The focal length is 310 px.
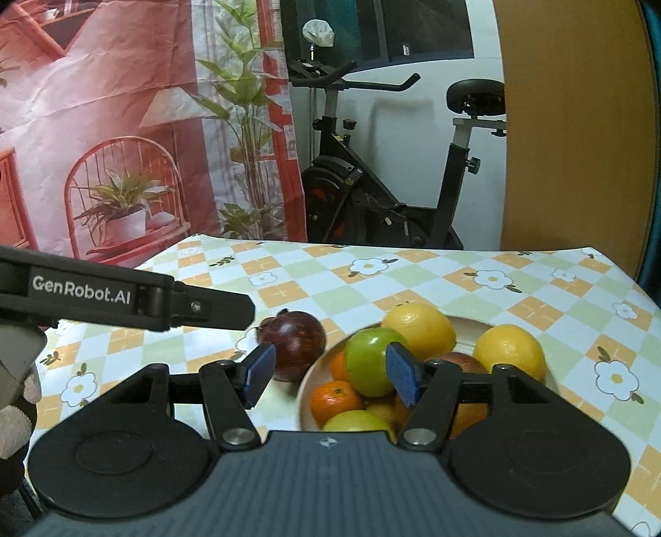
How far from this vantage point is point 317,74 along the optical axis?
1091 millimetres

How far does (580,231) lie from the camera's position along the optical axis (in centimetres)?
43.2

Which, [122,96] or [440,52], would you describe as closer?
[122,96]

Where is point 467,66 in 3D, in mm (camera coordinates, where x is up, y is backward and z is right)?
(798, -914, 535)

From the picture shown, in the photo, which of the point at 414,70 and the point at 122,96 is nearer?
the point at 122,96

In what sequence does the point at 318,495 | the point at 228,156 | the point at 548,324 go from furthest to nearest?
the point at 228,156 > the point at 548,324 > the point at 318,495

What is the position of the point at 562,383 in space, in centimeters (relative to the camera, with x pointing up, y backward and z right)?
(-9.8, -20.2, 20.5)

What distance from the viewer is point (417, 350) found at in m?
0.23

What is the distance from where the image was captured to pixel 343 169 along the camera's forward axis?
1197mm

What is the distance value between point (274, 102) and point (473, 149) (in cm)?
80.4

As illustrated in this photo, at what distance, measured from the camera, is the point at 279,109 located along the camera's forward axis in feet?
3.57

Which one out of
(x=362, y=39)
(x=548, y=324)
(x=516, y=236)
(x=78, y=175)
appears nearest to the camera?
(x=548, y=324)

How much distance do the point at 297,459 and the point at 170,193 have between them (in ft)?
3.43

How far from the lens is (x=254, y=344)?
31.2 centimetres

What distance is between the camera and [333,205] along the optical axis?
1.29 metres

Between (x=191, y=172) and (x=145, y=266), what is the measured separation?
20.19 inches

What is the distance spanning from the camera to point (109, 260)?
0.81m

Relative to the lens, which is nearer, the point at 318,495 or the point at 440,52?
the point at 318,495

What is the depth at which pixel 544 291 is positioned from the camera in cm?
33.2

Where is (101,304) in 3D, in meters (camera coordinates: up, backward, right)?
(-0.011, -0.089, -0.082)

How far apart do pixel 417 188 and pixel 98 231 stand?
4.156ft

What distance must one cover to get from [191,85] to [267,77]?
0.31 m

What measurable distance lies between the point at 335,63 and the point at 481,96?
113.8 centimetres
